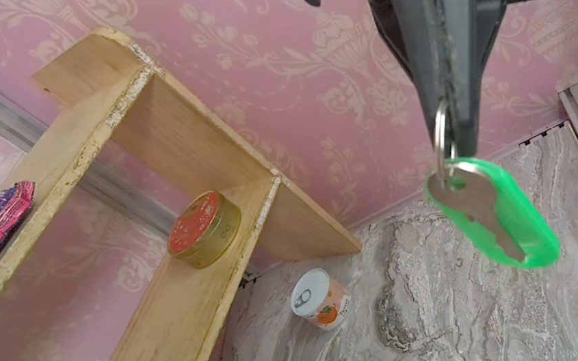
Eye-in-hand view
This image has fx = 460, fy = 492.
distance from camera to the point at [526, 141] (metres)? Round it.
0.69 meters

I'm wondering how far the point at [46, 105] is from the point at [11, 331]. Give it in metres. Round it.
0.31 meters

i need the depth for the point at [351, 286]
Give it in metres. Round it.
0.78 meters

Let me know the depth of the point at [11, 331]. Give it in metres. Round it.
0.73 meters

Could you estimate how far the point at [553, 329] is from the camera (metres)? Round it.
0.49 meters

